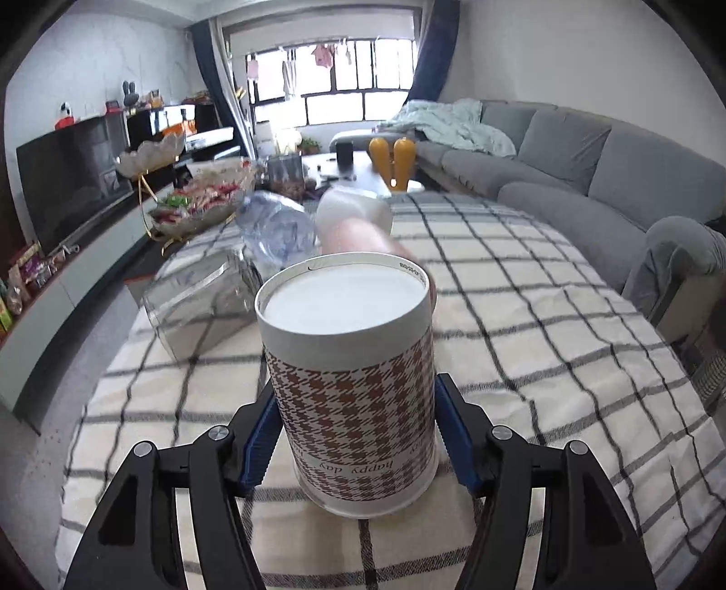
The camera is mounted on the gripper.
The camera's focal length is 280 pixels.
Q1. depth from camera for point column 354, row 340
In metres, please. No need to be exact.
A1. 0.07 metres

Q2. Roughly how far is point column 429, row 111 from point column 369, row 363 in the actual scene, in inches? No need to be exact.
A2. 110 inches

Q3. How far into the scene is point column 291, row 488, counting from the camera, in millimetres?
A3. 121 millimetres

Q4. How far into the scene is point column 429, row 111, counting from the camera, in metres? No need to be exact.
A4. 2.07 metres

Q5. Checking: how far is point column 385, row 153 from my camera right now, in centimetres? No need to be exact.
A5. 115 centimetres

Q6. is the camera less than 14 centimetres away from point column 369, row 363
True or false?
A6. True

